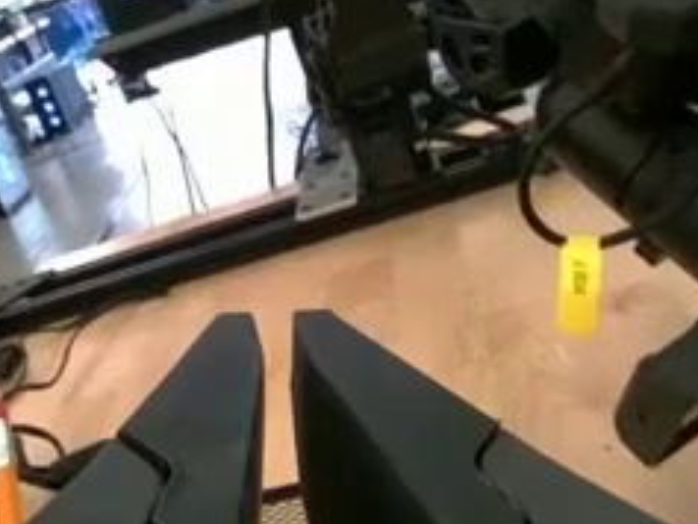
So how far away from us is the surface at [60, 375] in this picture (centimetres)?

67.3 centimetres.

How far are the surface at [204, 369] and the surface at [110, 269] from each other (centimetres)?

75.5 centimetres.

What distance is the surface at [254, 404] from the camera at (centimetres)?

8.3 centimetres.

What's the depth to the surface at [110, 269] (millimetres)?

817 millimetres.

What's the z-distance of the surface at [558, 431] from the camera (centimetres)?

44.6 centimetres.

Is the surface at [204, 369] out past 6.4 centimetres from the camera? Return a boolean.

True

